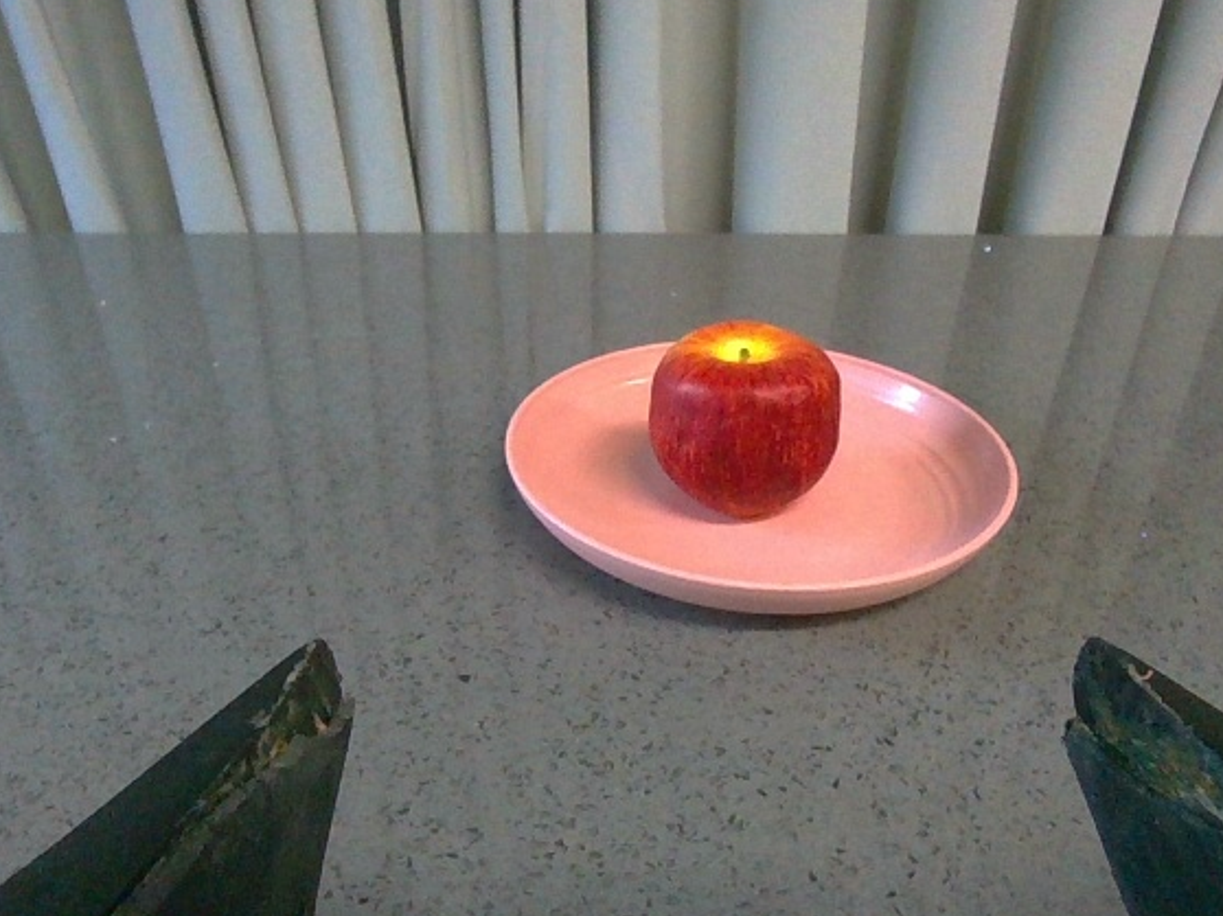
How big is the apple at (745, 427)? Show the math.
Real span ≈ 7.5 cm
Edge pixels: (745, 321), (745, 518)
Span in pixels = 518 − 321 = 197 px
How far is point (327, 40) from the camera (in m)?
0.632
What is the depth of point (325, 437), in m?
0.403
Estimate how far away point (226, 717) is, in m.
0.083
